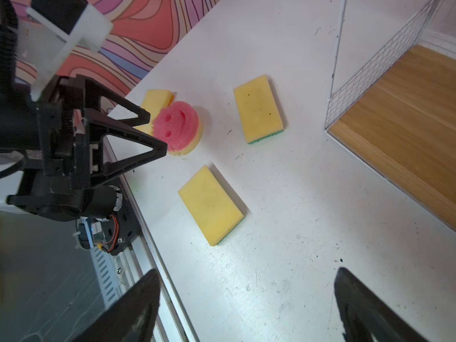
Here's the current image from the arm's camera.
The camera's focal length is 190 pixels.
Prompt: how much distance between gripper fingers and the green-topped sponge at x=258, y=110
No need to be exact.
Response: around 30cm

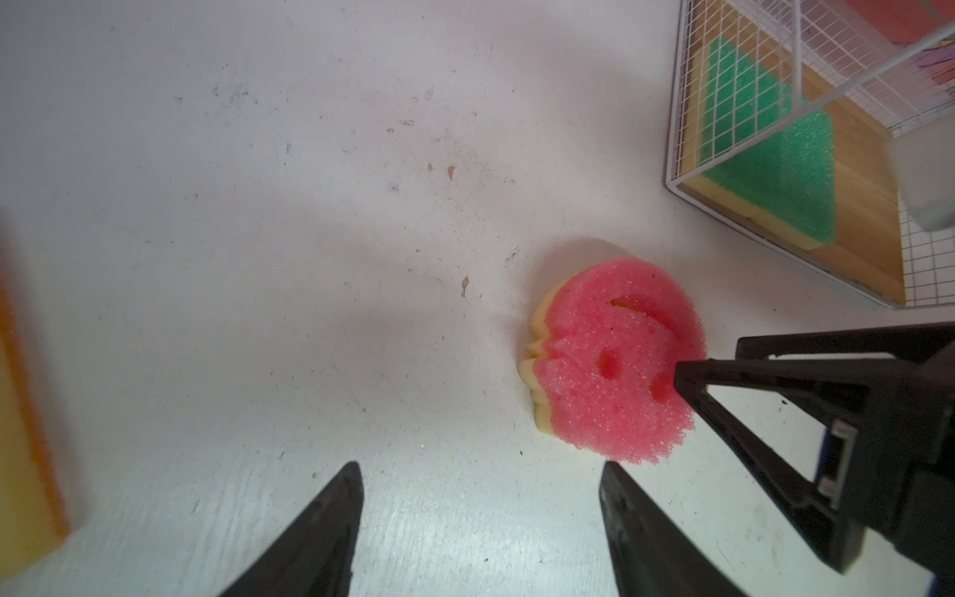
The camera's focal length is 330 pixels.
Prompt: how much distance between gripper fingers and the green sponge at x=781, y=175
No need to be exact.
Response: around 30cm

